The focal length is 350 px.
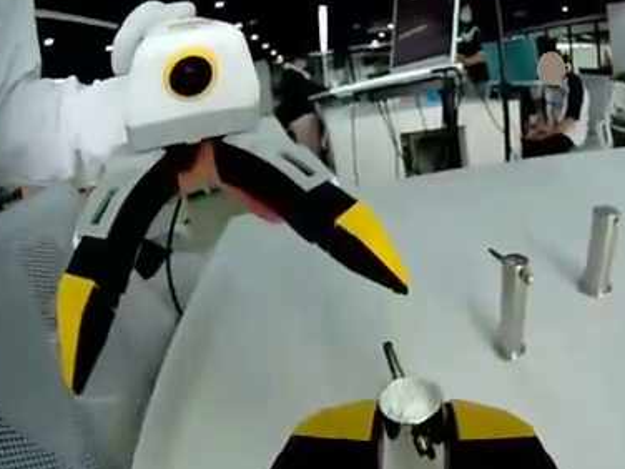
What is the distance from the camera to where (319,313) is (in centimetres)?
26.2

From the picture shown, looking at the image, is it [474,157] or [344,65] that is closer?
[474,157]

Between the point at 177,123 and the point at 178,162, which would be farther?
the point at 178,162

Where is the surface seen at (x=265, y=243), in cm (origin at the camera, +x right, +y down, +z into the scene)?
(-5.7, 1.1, 42.3)

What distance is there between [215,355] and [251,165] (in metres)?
0.14

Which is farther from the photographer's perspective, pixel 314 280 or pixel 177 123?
pixel 314 280

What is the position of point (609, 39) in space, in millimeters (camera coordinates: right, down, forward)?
(4179, -3107, 3272)

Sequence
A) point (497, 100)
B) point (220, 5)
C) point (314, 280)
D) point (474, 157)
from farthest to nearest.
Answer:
point (220, 5) > point (474, 157) > point (497, 100) > point (314, 280)

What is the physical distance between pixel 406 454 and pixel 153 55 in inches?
7.69

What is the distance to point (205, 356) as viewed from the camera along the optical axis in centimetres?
24.4

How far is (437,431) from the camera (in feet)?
0.30

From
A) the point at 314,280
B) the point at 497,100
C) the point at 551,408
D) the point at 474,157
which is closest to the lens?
the point at 551,408

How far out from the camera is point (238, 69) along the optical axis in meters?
0.16

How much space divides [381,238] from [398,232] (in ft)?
0.69

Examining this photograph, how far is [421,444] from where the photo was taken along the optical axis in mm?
92

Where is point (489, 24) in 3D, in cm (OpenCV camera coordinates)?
(86.6, -115.1, 146.8)

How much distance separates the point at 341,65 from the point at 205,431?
497.4cm

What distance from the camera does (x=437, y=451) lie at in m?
0.09

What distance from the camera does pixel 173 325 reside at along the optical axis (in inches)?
11.75

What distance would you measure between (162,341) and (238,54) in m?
0.23

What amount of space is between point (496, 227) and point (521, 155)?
2061mm

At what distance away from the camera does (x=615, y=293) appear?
18.0 centimetres

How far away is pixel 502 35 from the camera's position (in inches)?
56.38
